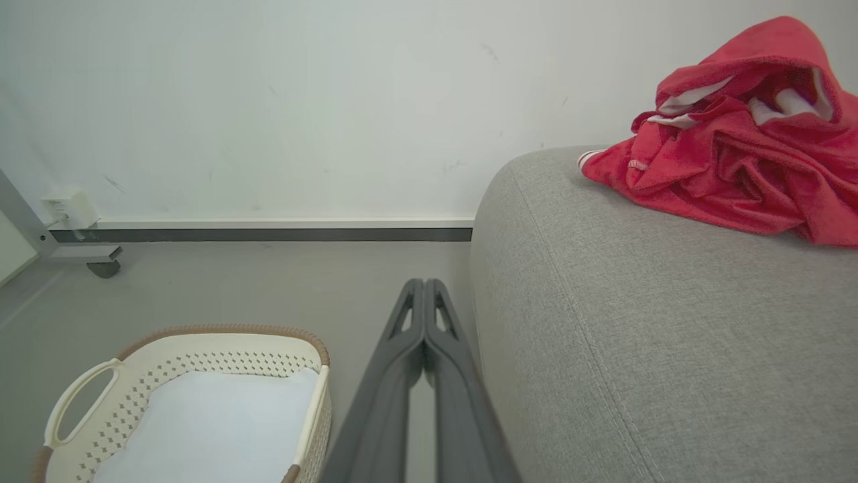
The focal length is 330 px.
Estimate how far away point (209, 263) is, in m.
0.815
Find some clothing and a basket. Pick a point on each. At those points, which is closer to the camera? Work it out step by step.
Clothing: pixel (730, 155), depth ≈ 24.9 cm
Basket: pixel (200, 355), depth ≈ 48.4 cm
Comparison: 24.9 < 48.4
Closer to the camera: clothing
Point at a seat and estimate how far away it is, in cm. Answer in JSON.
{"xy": [637, 323], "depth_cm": 22.2}
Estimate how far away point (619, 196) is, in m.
0.325
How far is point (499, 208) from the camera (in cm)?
42.2
